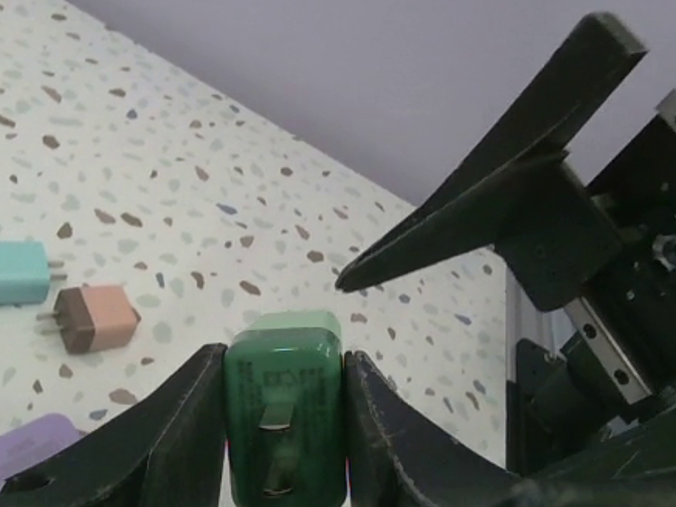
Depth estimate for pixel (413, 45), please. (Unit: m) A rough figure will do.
0.72
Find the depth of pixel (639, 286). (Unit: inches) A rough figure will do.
9
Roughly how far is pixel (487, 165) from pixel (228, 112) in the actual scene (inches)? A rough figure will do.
23
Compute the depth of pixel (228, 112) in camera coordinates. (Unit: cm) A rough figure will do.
73
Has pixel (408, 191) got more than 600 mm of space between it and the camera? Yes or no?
yes
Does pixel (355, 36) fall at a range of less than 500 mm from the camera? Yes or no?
no
